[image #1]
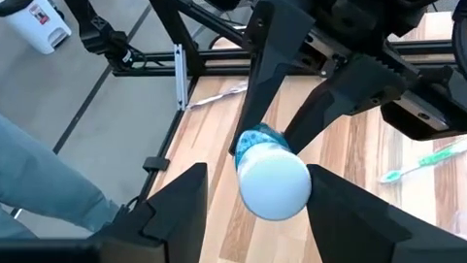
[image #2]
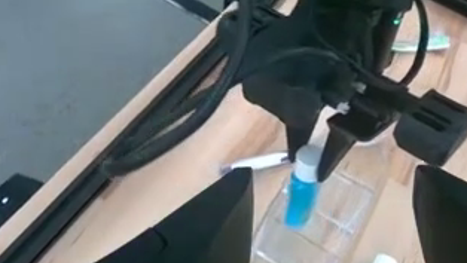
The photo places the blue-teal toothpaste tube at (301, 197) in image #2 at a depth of 384 mm.
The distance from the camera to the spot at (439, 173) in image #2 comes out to 98 mm.
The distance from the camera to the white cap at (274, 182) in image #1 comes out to 96 mm.
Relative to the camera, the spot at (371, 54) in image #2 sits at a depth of 277 mm.
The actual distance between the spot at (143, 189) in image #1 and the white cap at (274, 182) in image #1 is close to 594 mm.
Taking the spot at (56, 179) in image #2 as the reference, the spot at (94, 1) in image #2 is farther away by 1317 mm.
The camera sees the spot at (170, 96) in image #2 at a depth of 518 mm.
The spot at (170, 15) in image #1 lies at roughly 645 mm from the camera.
